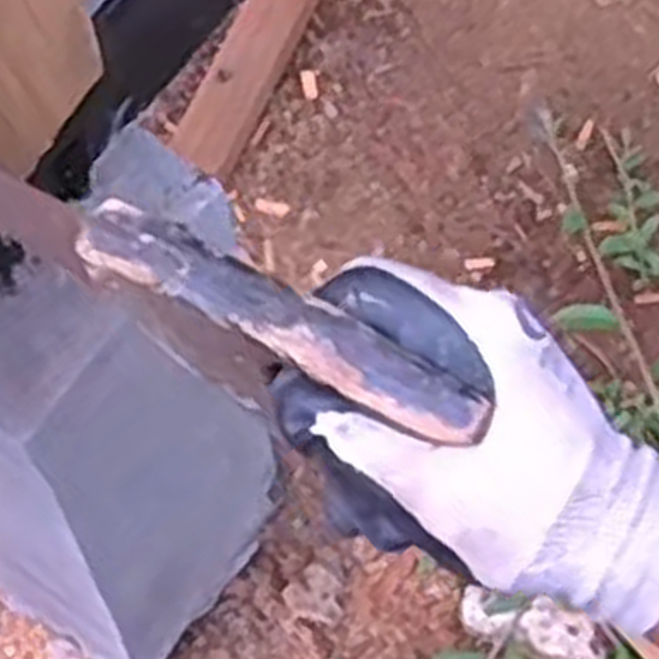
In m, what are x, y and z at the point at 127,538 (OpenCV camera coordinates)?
(-0.168, 0.173, 1.046)

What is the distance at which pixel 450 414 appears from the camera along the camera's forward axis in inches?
14.51

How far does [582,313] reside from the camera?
1.30 metres

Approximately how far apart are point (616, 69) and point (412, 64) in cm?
25.2

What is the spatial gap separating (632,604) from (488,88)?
1220 mm

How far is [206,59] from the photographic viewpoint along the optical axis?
4.932ft

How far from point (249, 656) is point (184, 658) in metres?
0.07

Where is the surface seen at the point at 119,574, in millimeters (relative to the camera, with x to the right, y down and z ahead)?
(-173, 202, 1039)

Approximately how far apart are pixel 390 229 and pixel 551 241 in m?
0.19

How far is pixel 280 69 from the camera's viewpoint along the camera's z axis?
1.53 metres

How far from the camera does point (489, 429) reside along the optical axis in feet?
1.19

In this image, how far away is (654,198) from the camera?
1.47m

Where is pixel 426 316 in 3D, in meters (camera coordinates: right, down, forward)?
(0.029, -0.004, 0.377)

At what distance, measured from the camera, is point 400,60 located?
1.54 metres

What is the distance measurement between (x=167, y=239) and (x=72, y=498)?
0.64 metres

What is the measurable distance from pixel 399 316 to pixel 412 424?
0.108 ft

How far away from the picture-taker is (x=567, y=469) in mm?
366

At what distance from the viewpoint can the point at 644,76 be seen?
5.087ft
